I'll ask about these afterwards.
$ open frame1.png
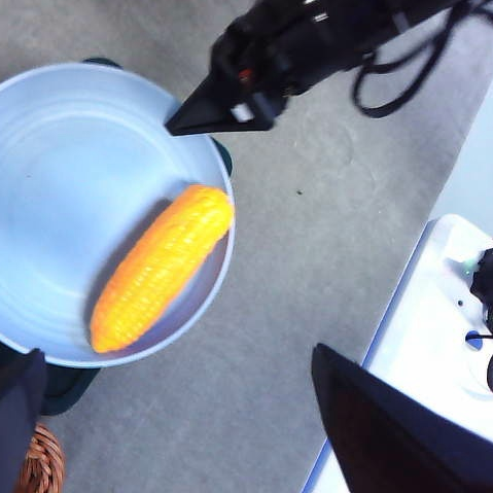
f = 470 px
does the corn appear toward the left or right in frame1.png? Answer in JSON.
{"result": "left"}
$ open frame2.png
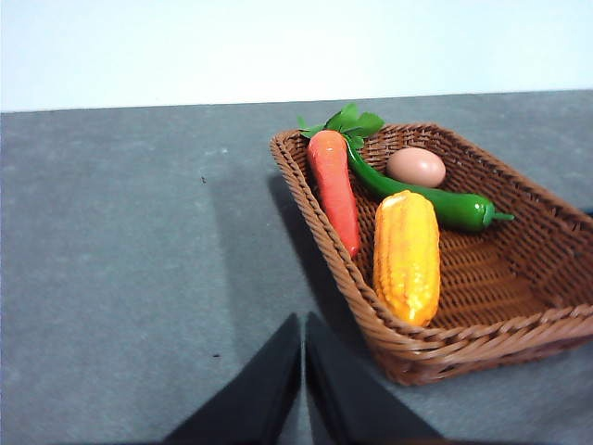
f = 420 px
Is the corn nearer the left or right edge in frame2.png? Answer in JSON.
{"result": "right"}
